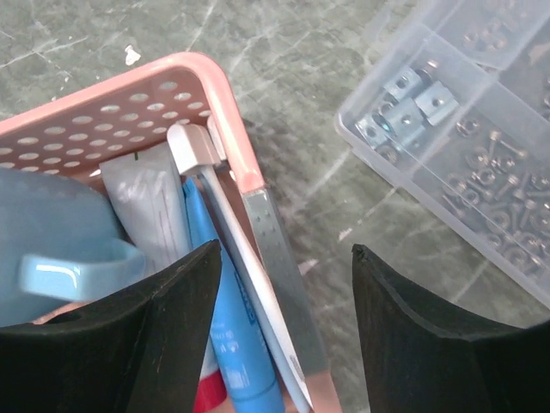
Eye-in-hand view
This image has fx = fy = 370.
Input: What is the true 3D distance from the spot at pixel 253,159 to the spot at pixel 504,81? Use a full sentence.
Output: The spot at pixel 504,81 lies at a distance from the spot at pixel 253,159 of about 6.3 inches.
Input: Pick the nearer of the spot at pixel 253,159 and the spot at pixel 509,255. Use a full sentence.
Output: Comparing the spot at pixel 253,159 and the spot at pixel 509,255, the smaller distance from the camera belongs to the spot at pixel 253,159.
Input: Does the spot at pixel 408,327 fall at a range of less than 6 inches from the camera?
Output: yes
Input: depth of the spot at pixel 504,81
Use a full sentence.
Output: The camera's distance to the spot at pixel 504,81 comes out to 8.1 inches.
